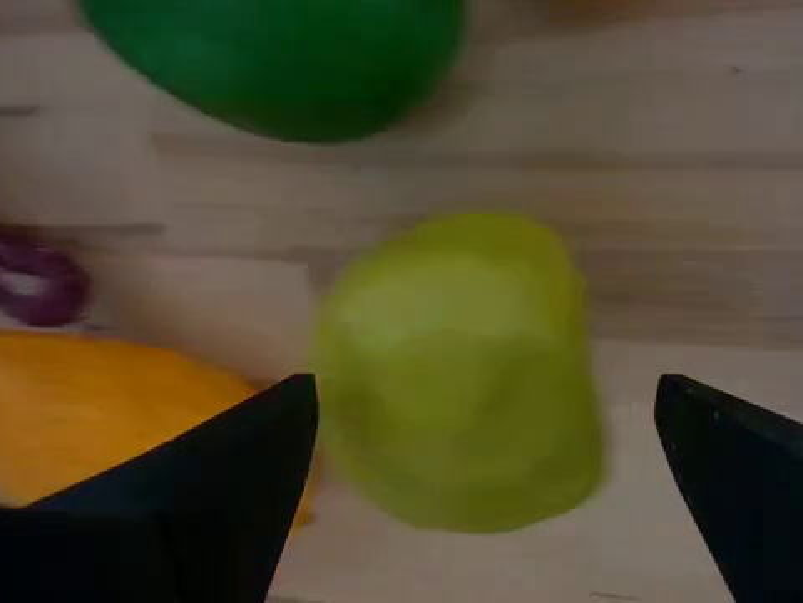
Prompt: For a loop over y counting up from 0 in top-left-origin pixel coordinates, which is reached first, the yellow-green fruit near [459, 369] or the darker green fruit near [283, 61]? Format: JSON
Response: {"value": "the darker green fruit"}

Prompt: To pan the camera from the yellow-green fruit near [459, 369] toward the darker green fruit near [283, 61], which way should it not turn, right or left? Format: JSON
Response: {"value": "right"}

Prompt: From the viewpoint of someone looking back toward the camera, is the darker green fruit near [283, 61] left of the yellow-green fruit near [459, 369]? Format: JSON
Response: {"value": "no"}

